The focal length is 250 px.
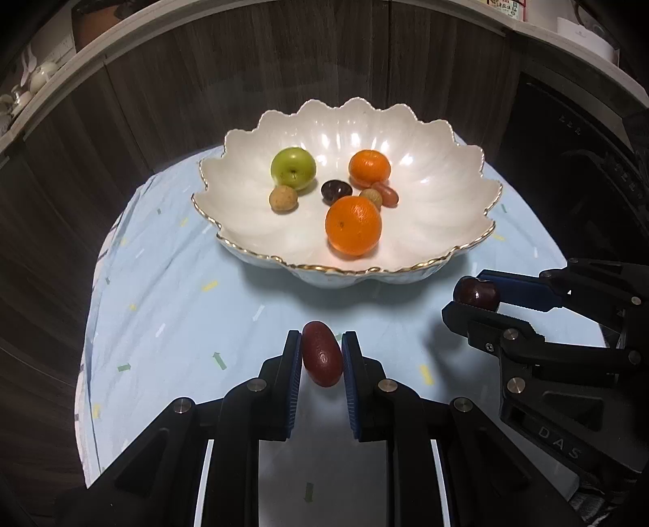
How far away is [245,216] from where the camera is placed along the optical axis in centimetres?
22.6

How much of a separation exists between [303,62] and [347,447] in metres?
0.591

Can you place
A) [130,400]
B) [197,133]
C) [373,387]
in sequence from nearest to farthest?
[373,387]
[130,400]
[197,133]

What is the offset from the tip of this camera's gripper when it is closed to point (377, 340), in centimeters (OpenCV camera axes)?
(4.2, 1.2, 4.6)

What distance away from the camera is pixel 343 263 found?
0.204 m

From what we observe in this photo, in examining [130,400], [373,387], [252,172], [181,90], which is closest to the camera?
[373,387]

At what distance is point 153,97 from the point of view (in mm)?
326

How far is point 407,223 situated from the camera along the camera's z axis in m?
0.230

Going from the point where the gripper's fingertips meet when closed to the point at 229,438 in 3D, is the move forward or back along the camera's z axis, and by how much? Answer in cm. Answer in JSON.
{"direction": "back", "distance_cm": 7.7}

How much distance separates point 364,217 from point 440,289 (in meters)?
0.088

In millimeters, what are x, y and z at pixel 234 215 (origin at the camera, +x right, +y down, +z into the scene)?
(-79, -54, 211)

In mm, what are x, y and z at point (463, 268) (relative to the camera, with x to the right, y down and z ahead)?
(130, -7, 203)

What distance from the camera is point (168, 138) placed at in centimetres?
42.1

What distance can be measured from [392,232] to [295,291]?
10.5cm

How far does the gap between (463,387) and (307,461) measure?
12.1cm

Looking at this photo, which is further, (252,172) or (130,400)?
(252,172)

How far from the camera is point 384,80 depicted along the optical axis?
0.421 m

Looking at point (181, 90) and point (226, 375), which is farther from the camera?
point (181, 90)

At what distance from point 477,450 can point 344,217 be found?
0.552 feet

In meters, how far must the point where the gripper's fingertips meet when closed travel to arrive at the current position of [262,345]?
0.068

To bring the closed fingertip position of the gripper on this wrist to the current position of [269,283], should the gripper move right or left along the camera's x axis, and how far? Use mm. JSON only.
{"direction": "left", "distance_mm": 44}

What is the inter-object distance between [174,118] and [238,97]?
0.484 ft

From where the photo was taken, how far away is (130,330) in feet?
0.597

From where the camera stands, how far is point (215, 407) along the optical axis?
0.073m

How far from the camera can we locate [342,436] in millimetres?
139

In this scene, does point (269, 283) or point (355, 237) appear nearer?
point (355, 237)

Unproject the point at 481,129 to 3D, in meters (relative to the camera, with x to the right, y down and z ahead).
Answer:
(0.486, -0.446, 0.547)
